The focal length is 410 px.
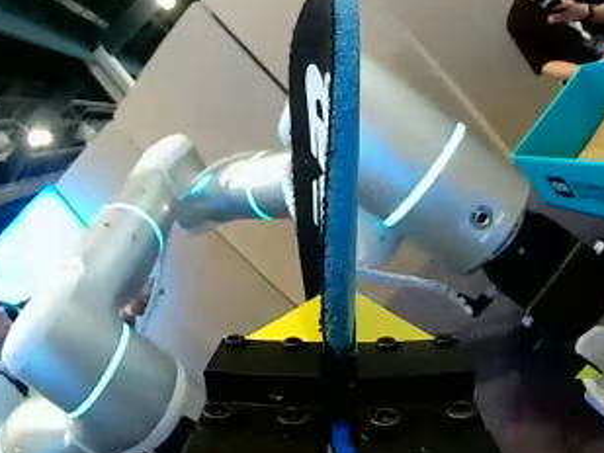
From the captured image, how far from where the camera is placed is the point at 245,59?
1.58 m

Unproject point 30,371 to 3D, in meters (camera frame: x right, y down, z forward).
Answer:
(-0.261, 0.153, 0.318)

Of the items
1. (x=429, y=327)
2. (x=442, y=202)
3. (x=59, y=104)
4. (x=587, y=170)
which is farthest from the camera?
(x=59, y=104)

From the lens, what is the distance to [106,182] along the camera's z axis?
6.437 feet

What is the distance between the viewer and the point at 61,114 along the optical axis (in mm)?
5790

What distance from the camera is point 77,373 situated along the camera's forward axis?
0.33 m

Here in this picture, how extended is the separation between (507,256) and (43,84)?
6918mm

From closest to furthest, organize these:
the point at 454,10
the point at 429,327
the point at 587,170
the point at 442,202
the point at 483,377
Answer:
the point at 442,202 < the point at 587,170 < the point at 483,377 < the point at 429,327 < the point at 454,10

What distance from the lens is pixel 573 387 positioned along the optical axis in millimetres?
439

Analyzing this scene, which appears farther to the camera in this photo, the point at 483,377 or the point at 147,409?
the point at 483,377

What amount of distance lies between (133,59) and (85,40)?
3.227ft

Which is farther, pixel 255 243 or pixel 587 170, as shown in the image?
pixel 255 243

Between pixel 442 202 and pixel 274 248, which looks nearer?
pixel 442 202

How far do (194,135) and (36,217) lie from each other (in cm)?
88.1

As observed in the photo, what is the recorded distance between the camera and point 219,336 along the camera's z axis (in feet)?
7.08

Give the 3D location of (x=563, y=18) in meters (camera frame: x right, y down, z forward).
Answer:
(1.005, -0.761, 1.193)

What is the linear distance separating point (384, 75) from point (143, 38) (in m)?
6.95

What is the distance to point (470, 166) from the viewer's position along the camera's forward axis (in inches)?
10.40

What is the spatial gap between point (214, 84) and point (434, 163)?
158.1 centimetres

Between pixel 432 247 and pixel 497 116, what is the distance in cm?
186.9

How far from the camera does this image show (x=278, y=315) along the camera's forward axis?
2203 millimetres

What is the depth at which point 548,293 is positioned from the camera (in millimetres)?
265

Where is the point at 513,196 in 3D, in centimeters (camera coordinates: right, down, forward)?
(14.9, -1.7, 26.5)
